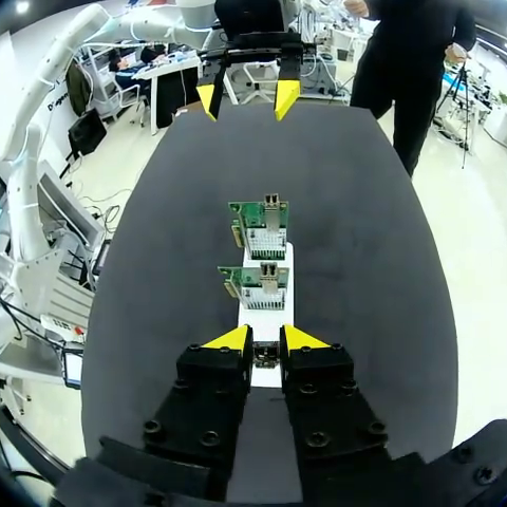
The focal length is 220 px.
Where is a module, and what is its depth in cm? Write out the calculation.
Location: (259, 226)
Opposite edges: (231, 227), (286, 227)
Apparent span = 286 - 231 = 55 px
Real span ≈ 6.7 cm
Depth = focal length × real span / apparent span = 220 × 6.7 / 55 = 26.8 cm
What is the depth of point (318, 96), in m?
2.085
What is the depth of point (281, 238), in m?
0.281
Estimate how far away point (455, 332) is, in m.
0.271
